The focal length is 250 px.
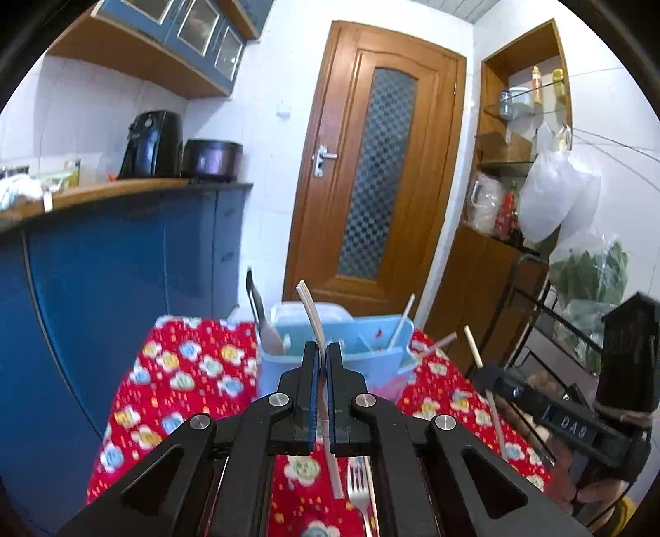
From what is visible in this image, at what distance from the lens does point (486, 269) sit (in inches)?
37.80

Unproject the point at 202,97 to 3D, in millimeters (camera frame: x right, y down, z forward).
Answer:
(-736, -1111, 1096)

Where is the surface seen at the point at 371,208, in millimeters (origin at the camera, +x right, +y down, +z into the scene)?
(257, -418, 1373)

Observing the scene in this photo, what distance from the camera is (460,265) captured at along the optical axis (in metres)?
1.19

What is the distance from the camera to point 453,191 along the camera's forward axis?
51.52 inches

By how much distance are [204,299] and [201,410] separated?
2.891 feet

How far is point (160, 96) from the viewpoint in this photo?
853 mm

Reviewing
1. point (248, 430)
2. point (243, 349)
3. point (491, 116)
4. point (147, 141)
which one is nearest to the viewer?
point (248, 430)

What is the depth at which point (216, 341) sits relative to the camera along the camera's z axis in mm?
411

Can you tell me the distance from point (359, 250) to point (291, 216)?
442 millimetres

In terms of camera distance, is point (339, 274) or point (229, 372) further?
point (339, 274)

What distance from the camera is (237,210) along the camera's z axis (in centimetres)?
127.6

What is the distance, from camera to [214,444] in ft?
0.20

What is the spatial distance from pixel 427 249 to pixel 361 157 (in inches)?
26.27

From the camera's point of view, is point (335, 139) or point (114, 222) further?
point (335, 139)

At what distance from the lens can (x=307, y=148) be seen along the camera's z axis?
124.4 cm

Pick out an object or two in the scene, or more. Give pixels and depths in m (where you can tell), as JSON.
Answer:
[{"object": "wooden door", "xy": [380, 165], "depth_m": 1.280}, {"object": "wire rack", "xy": [548, 322]}, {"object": "pale wooden fork", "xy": [309, 313]}, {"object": "blue kitchen counter", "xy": [103, 256]}, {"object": "light blue utensil box", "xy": [371, 351]}, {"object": "chopstick", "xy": [474, 347]}]

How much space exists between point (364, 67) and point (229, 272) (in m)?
1.41
